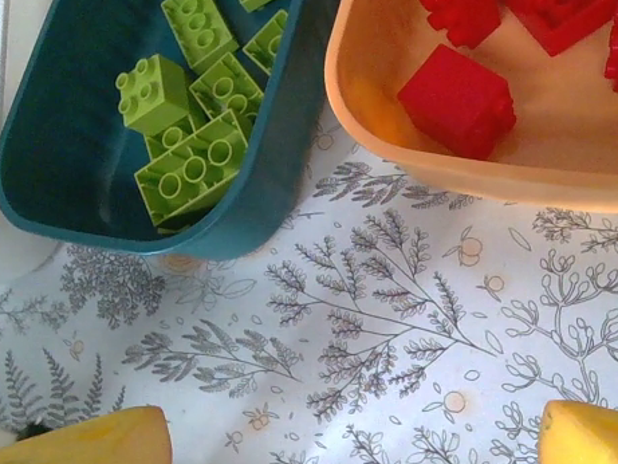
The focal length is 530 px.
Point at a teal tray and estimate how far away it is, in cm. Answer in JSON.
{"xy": [69, 158], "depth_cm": 30.9}
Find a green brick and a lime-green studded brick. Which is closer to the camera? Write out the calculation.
Green brick: pixel (152, 90), depth ≈ 27.4 cm
Lime-green studded brick: pixel (197, 23), depth ≈ 32.9 cm
Depths: 27.4 < 32.9
Answer: green brick
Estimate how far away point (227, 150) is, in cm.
26.3
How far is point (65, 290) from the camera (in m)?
0.322
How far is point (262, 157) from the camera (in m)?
0.227
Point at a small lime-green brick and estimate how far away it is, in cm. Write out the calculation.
Location: (227, 87)
Edges: (211, 116), (253, 81)
Size in the image = √((253 − 211)² + (116 − 81)²) = 55 px
Physical size ≈ 3.1 cm
Depth = focal length × physical size ÷ size in the image = 530 × 3.1 ÷ 55 = 29.9 cm
